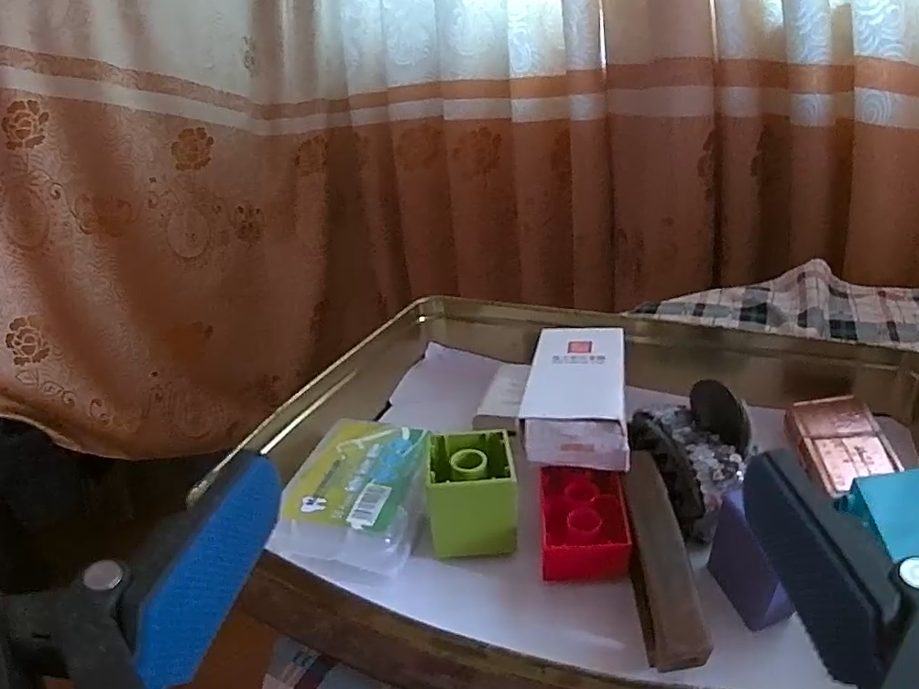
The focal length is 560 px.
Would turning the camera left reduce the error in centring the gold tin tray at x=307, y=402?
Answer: yes
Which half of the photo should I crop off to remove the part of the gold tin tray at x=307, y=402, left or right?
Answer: left
